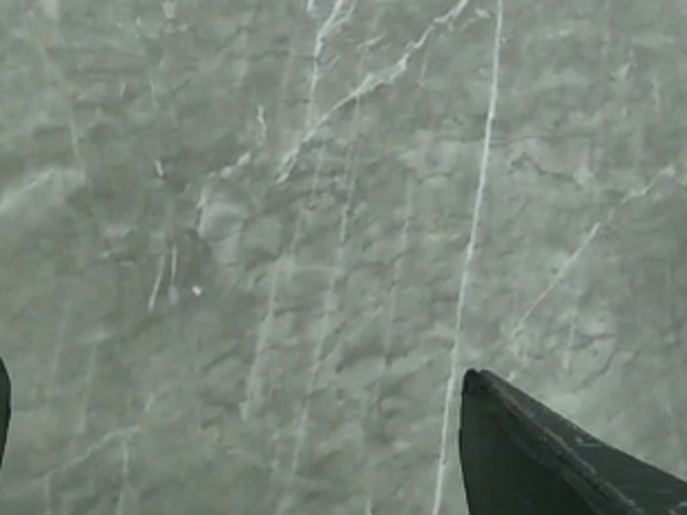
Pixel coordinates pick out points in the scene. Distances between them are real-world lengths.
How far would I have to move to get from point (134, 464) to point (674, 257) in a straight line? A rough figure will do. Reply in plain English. Looks like 346 millimeters.
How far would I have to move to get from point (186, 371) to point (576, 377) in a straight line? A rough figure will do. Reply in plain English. Looks like 222 millimeters.
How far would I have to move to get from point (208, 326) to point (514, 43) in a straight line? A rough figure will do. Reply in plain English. Looks like 244 millimeters.
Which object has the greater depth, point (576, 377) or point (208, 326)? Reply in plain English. Point (576, 377) is more distant.
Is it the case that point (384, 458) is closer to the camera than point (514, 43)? Yes.
